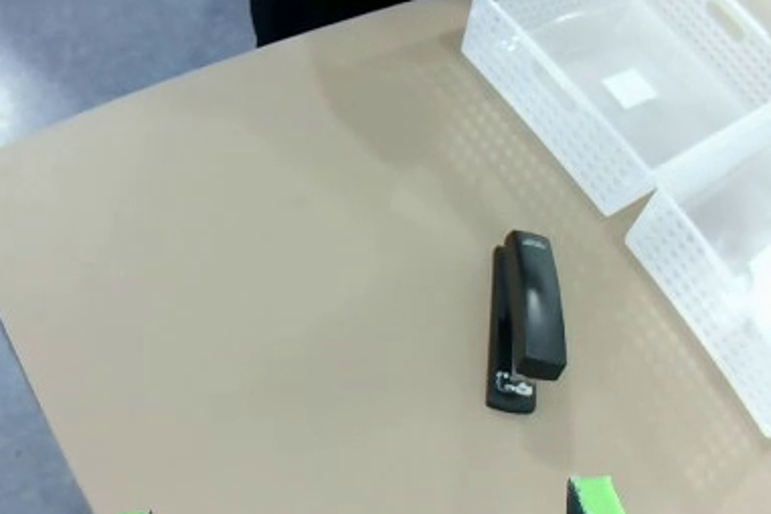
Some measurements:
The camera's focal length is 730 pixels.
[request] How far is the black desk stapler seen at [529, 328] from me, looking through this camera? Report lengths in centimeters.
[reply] It's roughly 42 cm from the lens.
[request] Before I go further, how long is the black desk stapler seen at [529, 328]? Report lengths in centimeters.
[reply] around 12 cm
